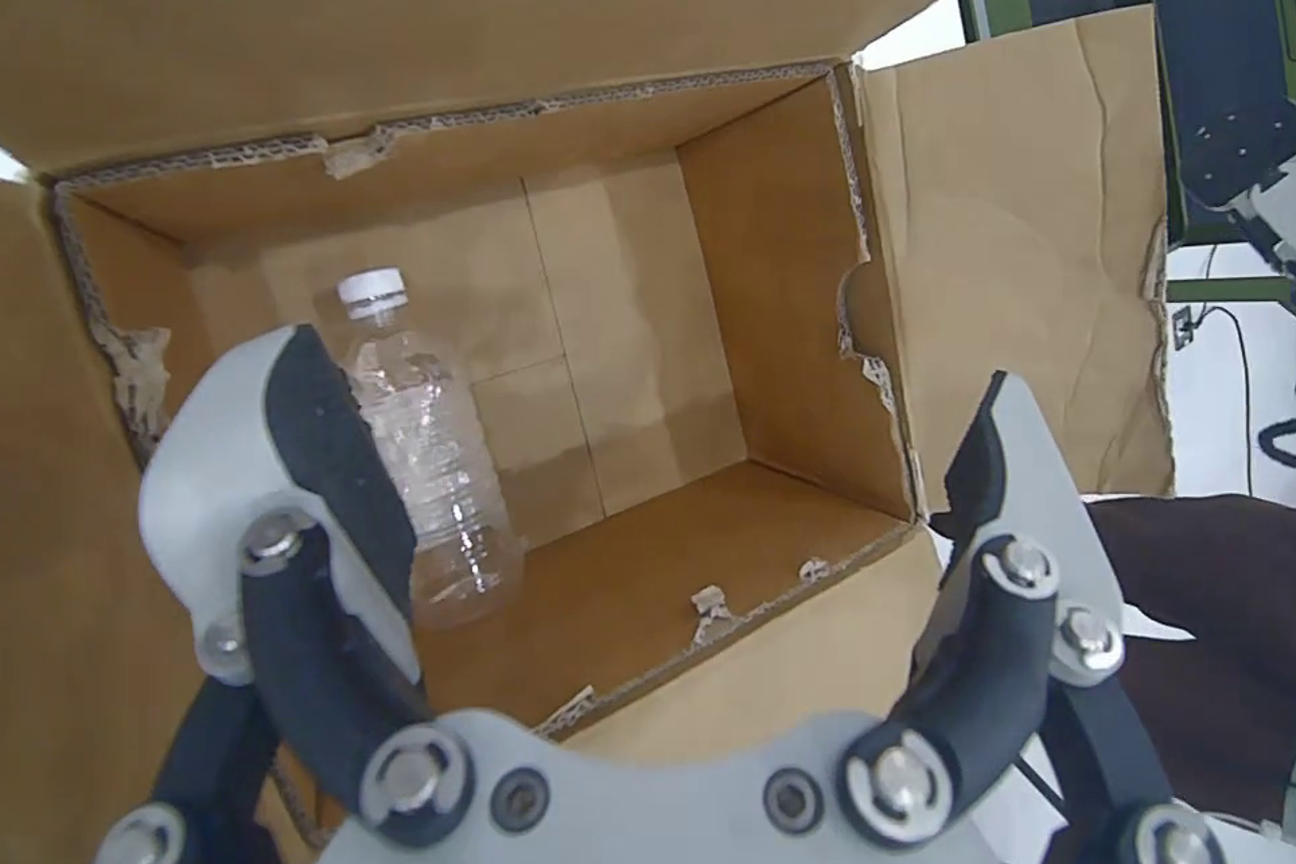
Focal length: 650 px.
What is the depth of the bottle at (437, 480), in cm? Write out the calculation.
Physical size: about 18.6 cm
Opposite edges: (370, 270), (480, 616)
Size in pixels = sqrt((480 - 370)^2 + (616 - 270)^2) = 363 px
Distance = focal length * physical size / size in pixels = 650 * 18.6 / 363 = 33.3 cm
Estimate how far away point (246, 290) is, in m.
0.325
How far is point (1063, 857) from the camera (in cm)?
6.7
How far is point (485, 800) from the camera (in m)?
0.058
